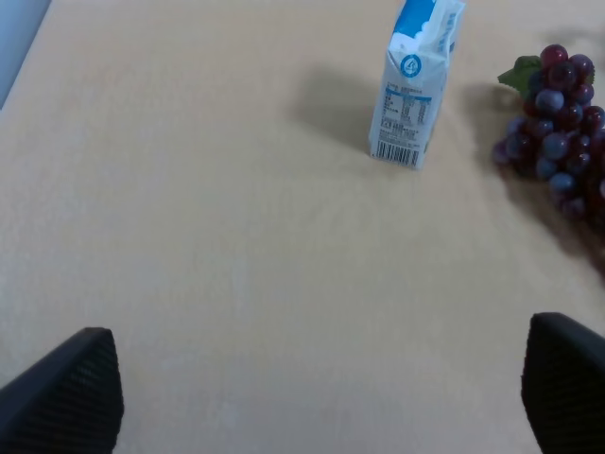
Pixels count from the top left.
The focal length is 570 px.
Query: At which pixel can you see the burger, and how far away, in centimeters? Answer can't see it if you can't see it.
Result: can't see it
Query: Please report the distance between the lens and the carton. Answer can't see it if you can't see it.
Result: 38.3 cm.
